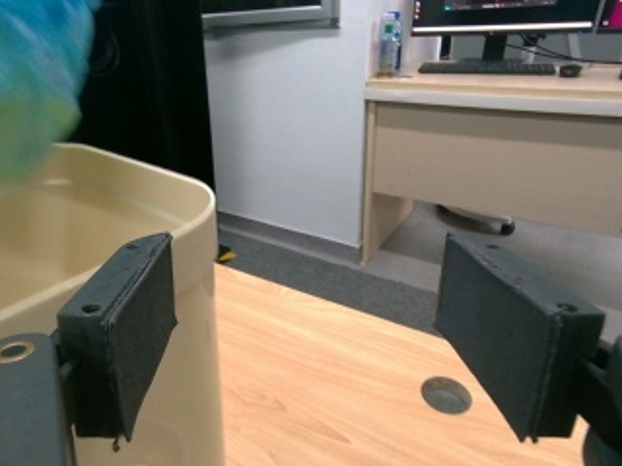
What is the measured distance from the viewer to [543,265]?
1.775 meters

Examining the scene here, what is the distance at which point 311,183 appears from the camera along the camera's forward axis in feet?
5.798

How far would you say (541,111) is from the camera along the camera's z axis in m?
1.269

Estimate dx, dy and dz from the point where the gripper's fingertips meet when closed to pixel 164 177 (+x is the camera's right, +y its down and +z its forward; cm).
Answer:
(-6.6, -3.2, 7.7)

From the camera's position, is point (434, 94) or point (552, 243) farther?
point (552, 243)

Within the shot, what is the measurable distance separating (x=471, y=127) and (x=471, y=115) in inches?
1.46

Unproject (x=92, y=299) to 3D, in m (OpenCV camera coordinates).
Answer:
(-0.037, 0.011, 0.067)

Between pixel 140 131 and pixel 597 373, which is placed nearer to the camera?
pixel 597 373

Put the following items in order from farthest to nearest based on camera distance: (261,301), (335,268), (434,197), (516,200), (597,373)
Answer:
1. (335,268)
2. (434,197)
3. (516,200)
4. (261,301)
5. (597,373)

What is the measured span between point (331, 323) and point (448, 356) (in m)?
0.143

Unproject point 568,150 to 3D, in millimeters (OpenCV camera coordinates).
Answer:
(737, -238, 1284)

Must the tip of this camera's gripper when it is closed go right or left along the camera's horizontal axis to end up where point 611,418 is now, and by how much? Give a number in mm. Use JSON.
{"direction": "right", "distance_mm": 46}

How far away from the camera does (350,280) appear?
1.700 metres

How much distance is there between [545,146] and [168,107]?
1.267m

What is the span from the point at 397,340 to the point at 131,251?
47.8 cm

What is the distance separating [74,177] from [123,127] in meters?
1.506

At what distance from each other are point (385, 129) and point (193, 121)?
70.9 centimetres

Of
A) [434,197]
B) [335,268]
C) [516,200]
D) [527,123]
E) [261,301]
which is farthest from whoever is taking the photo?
[335,268]

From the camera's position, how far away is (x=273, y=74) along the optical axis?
5.355 ft

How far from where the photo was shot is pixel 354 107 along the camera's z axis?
1531 mm

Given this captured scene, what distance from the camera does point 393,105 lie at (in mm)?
1484

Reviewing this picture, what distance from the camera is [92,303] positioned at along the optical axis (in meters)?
0.066

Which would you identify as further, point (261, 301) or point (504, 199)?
point (504, 199)

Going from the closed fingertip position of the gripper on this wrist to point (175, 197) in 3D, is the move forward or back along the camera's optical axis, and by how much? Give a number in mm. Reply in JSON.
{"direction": "forward", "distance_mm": 76}

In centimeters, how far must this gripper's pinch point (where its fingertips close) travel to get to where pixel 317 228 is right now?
174.7

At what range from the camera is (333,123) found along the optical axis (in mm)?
1598

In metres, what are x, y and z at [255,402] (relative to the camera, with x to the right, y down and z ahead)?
(-0.059, 0.179, 0.440)
